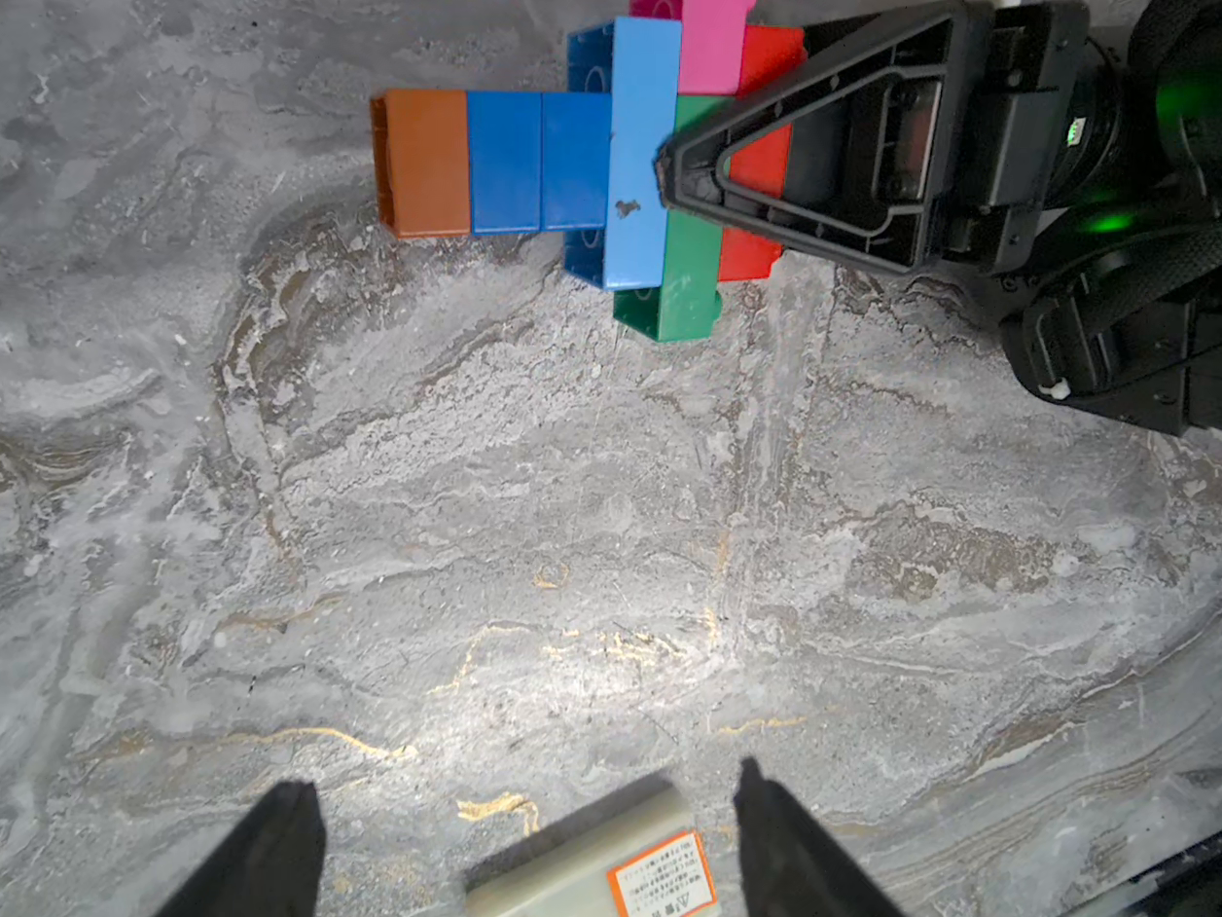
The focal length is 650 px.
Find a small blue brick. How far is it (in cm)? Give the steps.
Position in the image: (503, 115)
Endpoints: (470, 163), (541, 163)
Size in pixels = 541 - 470 = 71 px
True size: about 1.9 cm
Depth = focal length * true size / size in pixels = 650 * 1.9 / 71 = 17.4 cm
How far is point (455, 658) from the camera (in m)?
0.255
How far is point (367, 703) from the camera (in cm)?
24.8
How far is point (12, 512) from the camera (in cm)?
21.5
